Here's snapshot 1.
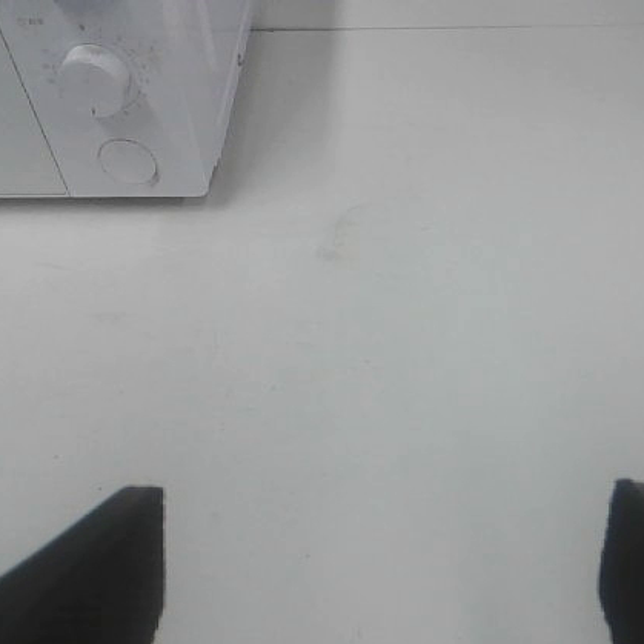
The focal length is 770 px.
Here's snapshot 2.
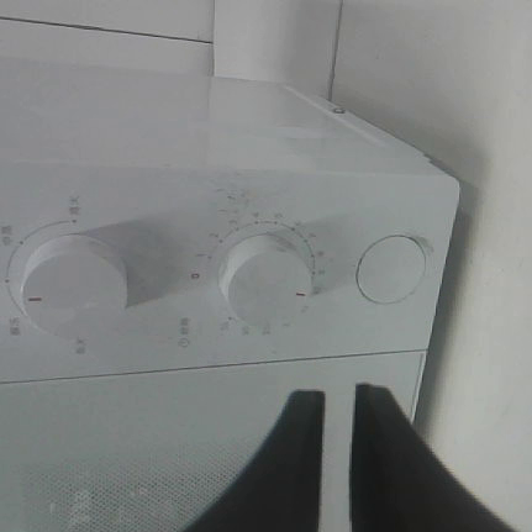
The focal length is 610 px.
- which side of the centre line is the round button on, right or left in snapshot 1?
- Left.
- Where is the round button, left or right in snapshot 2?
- Right.
